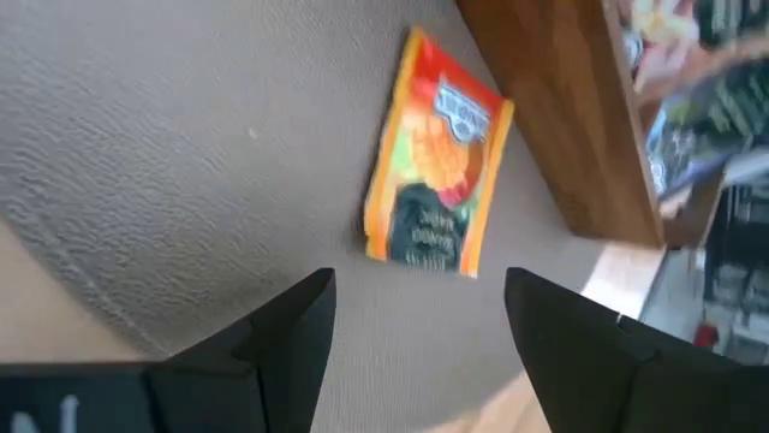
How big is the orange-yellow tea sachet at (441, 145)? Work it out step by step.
True size: about 7.1 cm
Opposite edges: (414, 264), (460, 64)
Apparent size = sqrt((460 - 414)^2 + (264 - 64)^2) = 205 px
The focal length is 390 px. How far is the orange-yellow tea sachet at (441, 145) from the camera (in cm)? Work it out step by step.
Depth = focal length * true size / apparent size = 390 * 7.1 / 205 = 13.5 cm
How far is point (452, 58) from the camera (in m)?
0.140
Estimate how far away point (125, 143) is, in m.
0.079
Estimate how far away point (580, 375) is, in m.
0.073
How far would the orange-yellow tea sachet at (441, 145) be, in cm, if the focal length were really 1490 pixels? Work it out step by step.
Depth = focal length * true size / apparent size = 1490 * 7.1 / 205 = 51.6 cm
